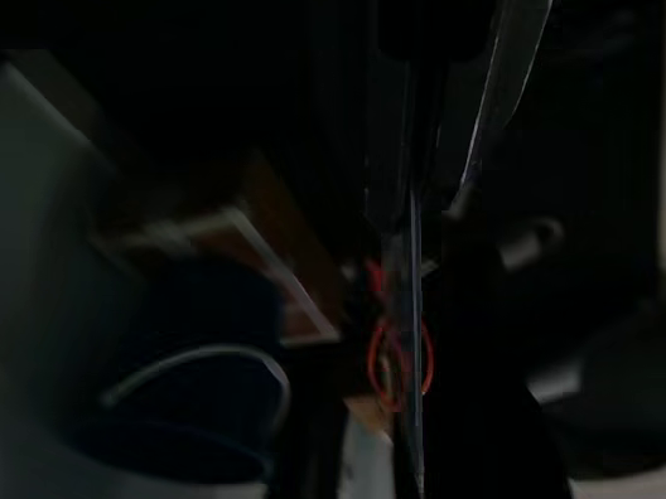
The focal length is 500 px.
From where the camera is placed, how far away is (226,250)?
0.906 meters

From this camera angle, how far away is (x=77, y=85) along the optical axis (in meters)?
0.960

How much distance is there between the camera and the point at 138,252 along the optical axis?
0.941 m

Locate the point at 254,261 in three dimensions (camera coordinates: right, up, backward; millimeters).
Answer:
(-141, -23, -918)

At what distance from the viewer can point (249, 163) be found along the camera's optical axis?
93.5 cm

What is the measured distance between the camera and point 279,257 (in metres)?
0.918

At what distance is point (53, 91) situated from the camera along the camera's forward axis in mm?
975

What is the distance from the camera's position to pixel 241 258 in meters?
0.912

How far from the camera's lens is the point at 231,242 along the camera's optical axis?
900mm

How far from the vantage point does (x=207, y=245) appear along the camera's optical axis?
2.971 ft

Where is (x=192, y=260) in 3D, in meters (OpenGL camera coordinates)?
(-0.259, -0.021, -0.942)
